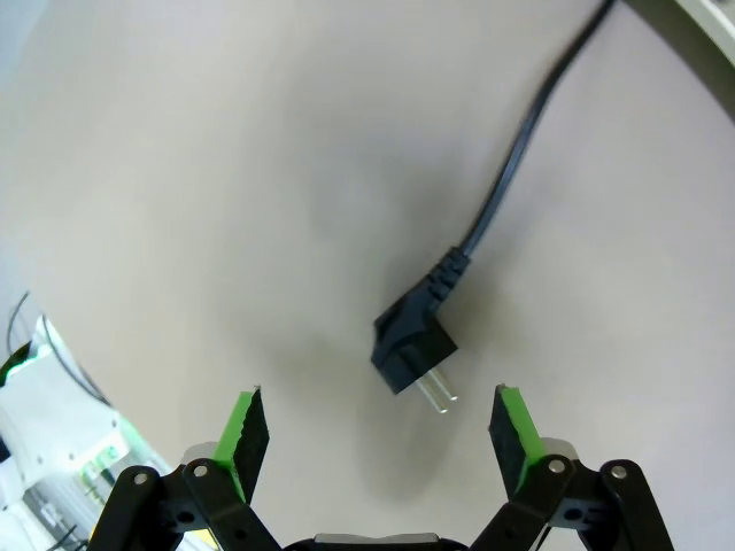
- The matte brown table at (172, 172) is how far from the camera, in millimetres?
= 214
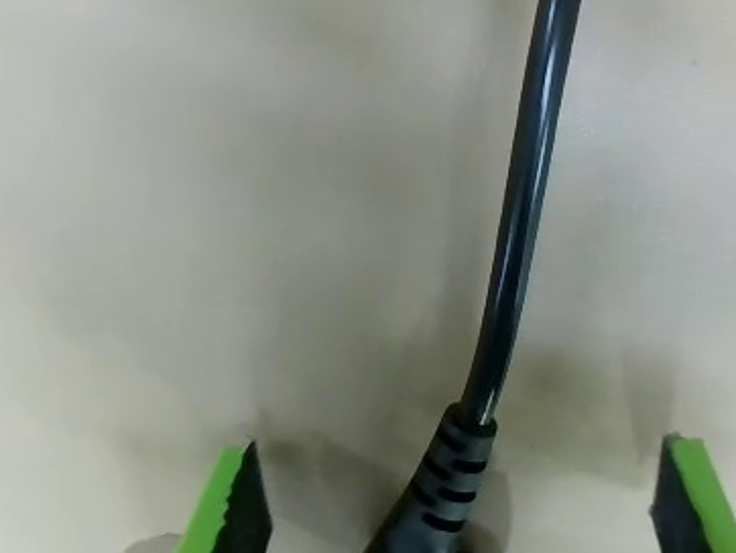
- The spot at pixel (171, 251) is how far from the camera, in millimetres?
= 145
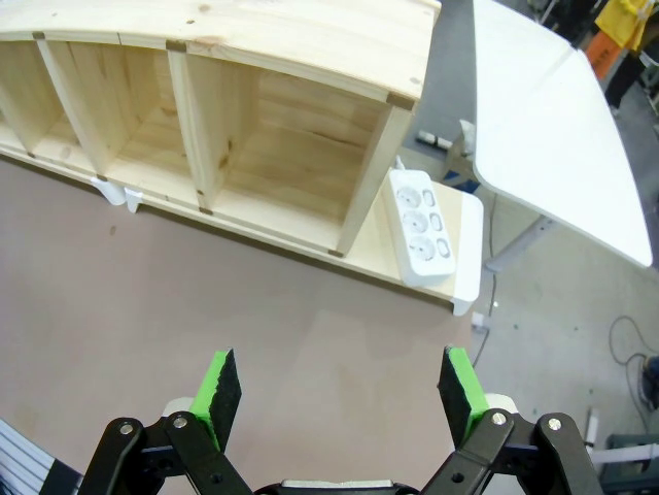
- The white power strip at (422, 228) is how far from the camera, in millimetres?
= 515
